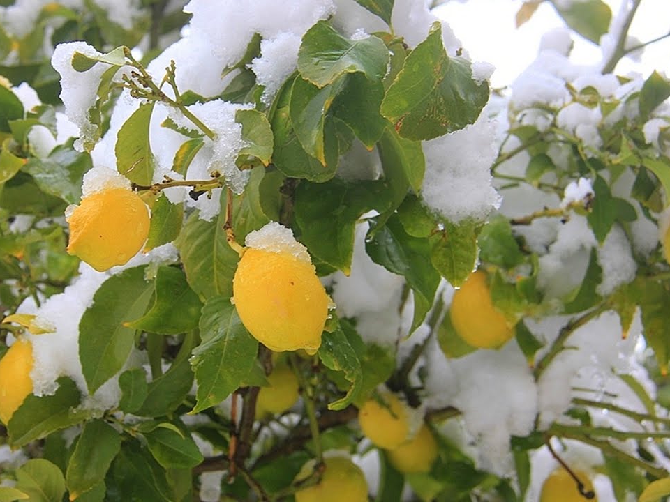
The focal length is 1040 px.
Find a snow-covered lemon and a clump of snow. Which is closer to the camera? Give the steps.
Snow-covered lemon: pixel (280, 291), depth ≈ 62.5 cm
Clump of snow: pixel (461, 172), depth ≈ 72.9 cm
Compare the depths: 62.5 < 72.9
Answer: snow-covered lemon
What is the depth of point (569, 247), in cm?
96.2
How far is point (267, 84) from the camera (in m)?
0.699
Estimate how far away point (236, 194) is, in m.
0.680
